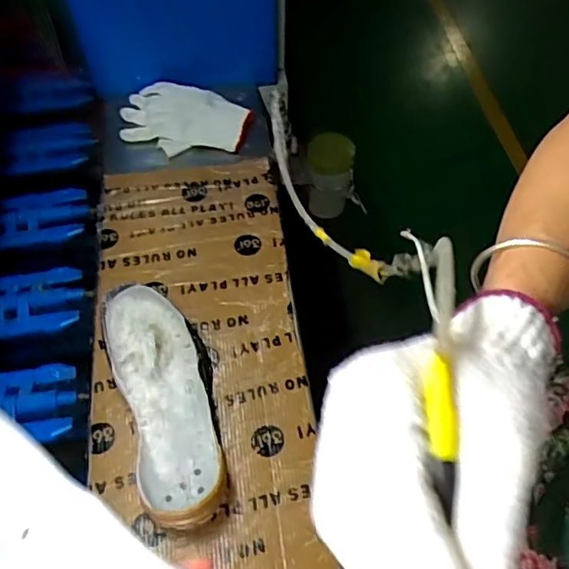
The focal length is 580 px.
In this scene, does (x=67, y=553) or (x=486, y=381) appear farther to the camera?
(x=486, y=381)

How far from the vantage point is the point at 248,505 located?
1.852 feet

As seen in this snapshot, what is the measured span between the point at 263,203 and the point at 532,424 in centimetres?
60.8

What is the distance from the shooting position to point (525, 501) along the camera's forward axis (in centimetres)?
20.8

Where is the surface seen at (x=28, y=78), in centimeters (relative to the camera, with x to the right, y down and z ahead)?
(-43.1, -34.7, 97.6)

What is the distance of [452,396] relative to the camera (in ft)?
0.716

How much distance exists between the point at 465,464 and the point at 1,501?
0.161m

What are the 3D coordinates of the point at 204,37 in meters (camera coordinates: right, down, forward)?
(-0.116, -0.358, 0.838)

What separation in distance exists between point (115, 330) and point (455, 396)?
48.4cm

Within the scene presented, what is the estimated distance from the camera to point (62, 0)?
0.786 metres

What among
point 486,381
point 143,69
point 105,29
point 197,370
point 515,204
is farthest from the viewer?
point 143,69

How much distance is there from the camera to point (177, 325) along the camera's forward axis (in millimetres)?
644

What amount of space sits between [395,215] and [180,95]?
26.92 inches

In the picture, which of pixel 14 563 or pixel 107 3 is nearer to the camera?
pixel 14 563

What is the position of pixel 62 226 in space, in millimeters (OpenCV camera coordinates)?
(-311, -81, 812)

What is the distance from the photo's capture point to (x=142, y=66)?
91.8 cm

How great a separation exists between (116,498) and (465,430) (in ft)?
1.460

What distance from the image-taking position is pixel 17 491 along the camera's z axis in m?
0.193

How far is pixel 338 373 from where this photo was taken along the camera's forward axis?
249mm

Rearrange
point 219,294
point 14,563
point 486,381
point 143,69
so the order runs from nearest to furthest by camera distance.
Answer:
point 14,563, point 486,381, point 219,294, point 143,69

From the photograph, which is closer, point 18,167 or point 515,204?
point 515,204

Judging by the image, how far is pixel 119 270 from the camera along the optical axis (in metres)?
0.718

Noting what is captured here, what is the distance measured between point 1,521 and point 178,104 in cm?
75.8
